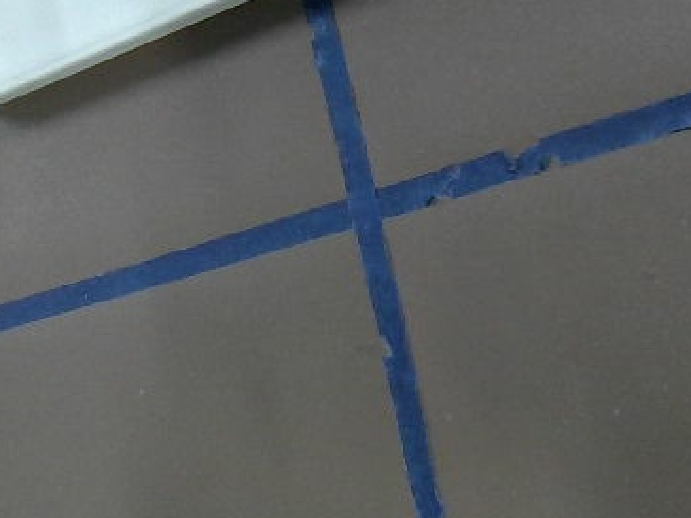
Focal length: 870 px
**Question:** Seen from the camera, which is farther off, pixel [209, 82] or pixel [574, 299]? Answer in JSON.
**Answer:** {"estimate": "pixel [209, 82]"}

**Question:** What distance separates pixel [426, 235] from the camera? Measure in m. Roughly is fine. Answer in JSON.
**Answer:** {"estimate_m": 0.27}

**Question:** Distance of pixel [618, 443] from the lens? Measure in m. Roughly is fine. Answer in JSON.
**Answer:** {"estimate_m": 0.24}

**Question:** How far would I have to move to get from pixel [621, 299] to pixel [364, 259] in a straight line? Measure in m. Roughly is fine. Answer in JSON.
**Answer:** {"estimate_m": 0.08}

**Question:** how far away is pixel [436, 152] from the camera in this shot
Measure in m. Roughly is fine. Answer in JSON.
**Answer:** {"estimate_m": 0.27}

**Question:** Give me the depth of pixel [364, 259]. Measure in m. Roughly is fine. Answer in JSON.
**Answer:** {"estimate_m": 0.28}

